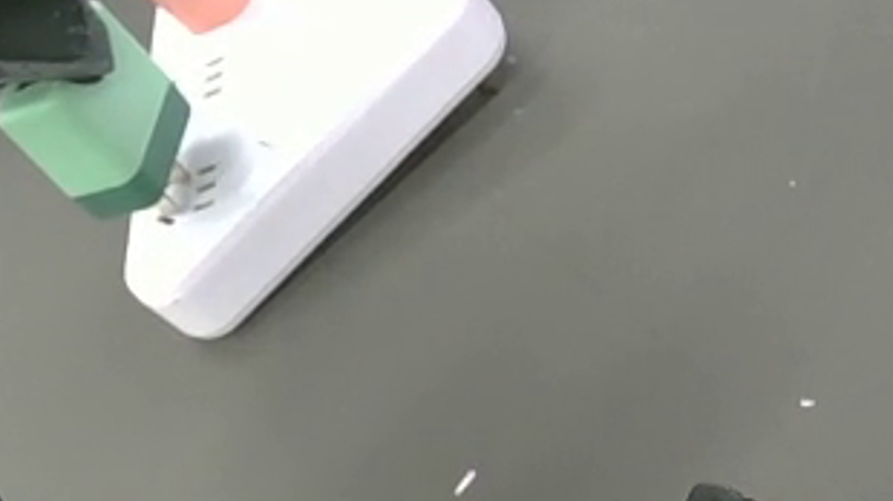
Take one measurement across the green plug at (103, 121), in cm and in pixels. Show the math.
Physical size ≈ 4.3 cm
Endpoints: (49, 176), (159, 66)
Apparent size = sqrt((159 - 49)^2 + (176 - 66)^2) = 156 px
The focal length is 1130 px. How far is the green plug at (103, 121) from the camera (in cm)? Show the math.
Distance = focal length * physical size / apparent size = 1130 * 4.3 / 156 = 31.1 cm
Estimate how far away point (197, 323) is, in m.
0.340
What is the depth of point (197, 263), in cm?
32.9
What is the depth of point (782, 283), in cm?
29.9
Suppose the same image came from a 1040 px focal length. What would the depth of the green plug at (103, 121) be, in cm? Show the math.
Distance = focal length * physical size / apparent size = 1040 * 4.3 / 156 = 28.7 cm
